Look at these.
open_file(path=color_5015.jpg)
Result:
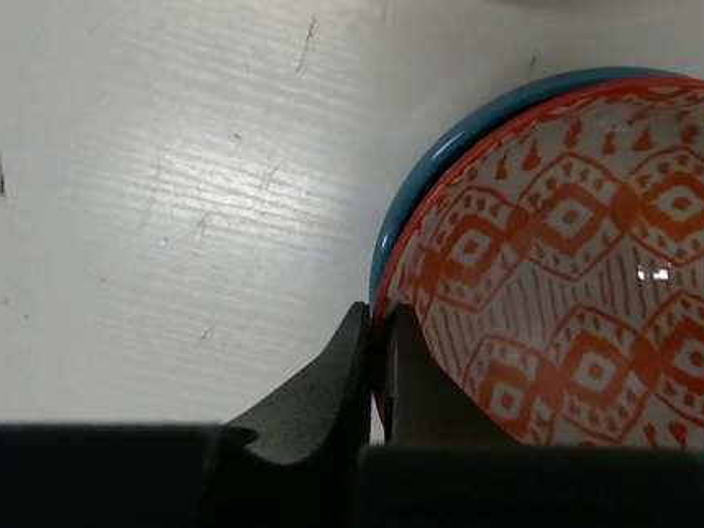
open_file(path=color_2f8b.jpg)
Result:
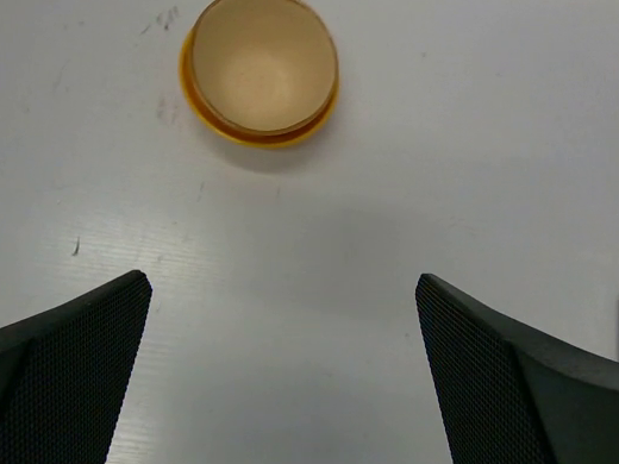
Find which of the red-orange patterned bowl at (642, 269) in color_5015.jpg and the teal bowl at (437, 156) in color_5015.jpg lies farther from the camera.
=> red-orange patterned bowl
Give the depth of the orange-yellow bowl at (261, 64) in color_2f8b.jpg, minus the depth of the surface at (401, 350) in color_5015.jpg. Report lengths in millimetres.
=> 280
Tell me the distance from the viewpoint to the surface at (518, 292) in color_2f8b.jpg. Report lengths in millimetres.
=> 430
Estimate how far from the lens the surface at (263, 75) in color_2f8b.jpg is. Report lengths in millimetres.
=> 392
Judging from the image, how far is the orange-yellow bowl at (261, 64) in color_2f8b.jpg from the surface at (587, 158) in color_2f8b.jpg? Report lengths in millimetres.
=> 339
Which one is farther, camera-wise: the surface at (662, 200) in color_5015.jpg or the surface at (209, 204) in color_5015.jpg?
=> surface at (209, 204) in color_5015.jpg
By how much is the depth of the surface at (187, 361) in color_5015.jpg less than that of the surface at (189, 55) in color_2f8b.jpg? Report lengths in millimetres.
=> 103
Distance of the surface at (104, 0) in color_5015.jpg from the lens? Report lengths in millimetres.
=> 181
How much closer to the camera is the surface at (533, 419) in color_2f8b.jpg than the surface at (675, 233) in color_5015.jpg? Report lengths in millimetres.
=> 96
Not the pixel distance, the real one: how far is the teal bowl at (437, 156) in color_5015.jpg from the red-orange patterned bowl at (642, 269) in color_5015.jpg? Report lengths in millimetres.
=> 75
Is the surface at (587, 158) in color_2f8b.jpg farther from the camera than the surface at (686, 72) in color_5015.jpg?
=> Yes.
